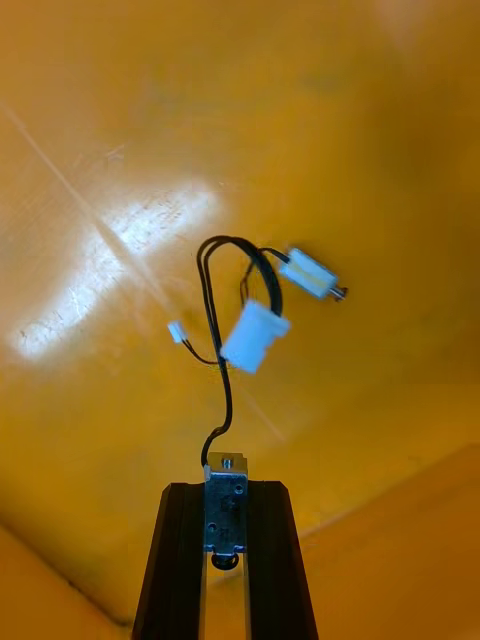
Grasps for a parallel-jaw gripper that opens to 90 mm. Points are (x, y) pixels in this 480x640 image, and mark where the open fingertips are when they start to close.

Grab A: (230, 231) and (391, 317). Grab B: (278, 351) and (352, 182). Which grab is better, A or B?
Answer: A

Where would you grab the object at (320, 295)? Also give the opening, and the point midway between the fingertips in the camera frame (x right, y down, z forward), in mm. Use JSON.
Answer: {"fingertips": [[292, 189], [318, 347]], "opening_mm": 66, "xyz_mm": [30, -15, 158]}

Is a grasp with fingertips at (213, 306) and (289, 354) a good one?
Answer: Yes

